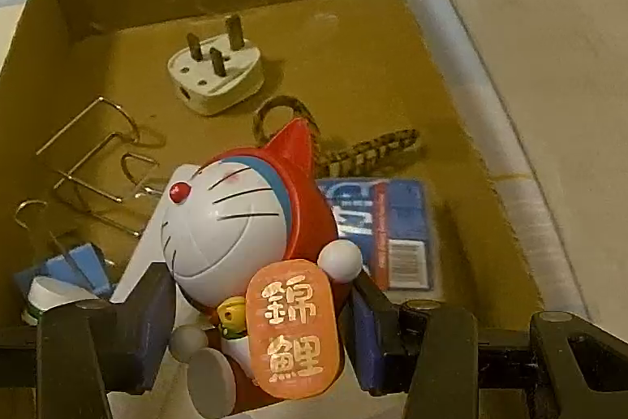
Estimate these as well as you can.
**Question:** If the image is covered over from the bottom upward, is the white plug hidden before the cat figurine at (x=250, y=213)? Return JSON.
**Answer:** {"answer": "no"}

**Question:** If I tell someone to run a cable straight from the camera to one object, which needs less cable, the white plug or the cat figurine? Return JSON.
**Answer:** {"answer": "the cat figurine"}

